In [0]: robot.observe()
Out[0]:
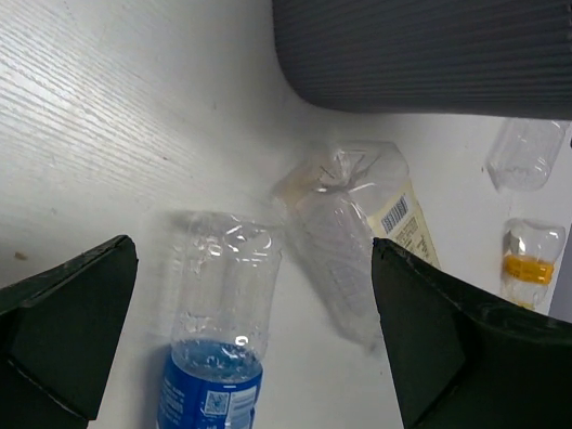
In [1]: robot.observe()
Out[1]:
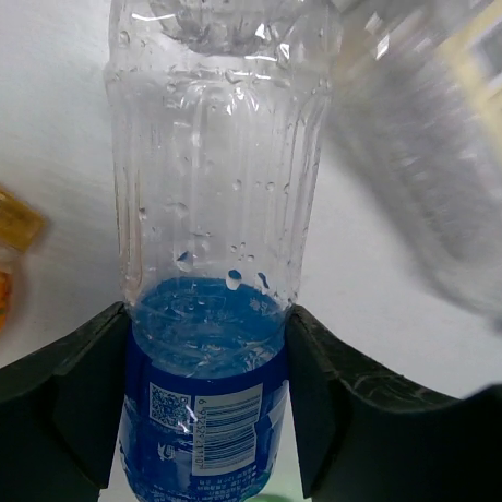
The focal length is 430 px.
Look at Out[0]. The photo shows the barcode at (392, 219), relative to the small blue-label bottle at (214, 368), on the right.
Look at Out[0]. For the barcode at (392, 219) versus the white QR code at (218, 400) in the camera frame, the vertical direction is up.
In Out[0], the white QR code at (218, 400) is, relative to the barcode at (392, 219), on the left.
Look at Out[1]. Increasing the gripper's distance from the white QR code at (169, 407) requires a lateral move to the right.
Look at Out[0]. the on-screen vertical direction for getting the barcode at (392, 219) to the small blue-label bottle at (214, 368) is down
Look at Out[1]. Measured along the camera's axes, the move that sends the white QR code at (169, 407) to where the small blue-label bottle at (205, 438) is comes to 10 millimeters to the right, 9 millimeters down and 1 millimeter forward.
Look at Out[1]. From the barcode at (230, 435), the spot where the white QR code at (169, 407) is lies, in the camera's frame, 18 millimeters to the left, 10 millimeters up and 3 millimeters back.
